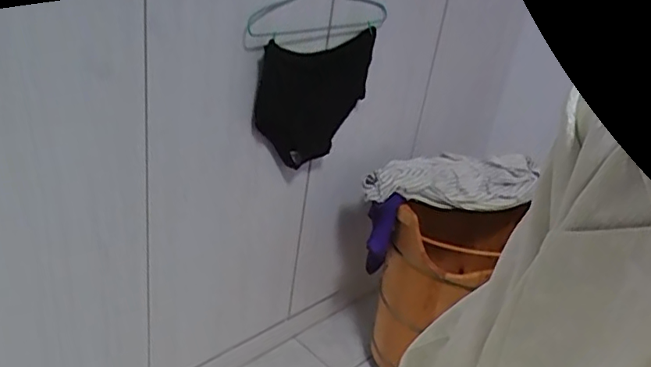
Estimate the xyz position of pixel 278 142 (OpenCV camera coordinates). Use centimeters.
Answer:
(-8.5, -7.4, 103.8)

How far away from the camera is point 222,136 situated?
0.96 m

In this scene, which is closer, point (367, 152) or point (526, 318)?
point (526, 318)

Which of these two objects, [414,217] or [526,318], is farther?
[414,217]

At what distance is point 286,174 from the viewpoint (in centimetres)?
112.0

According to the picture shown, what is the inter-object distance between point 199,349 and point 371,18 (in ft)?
2.74

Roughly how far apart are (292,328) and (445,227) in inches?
21.51

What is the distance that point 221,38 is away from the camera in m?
0.82

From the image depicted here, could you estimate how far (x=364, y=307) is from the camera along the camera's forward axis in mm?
1686

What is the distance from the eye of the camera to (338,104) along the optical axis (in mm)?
1122

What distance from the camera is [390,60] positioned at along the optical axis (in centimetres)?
117.8

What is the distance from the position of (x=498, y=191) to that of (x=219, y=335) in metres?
0.72

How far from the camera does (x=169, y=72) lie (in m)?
0.69

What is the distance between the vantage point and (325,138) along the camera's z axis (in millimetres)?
1150

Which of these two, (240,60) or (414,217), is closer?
(240,60)

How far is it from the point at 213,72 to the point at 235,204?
1.265 ft

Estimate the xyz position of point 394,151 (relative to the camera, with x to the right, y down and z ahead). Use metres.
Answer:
(0.167, -0.078, 1.386)

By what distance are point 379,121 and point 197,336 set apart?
0.64m

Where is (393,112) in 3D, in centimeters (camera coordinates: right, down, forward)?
(15.2, -16.0, 129.1)

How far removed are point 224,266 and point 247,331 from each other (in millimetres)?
259

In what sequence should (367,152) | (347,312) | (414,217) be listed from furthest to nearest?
(347,312) → (367,152) → (414,217)

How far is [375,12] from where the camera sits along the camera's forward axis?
1.07 m

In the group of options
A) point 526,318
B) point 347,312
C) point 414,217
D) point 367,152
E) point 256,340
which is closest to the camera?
point 526,318
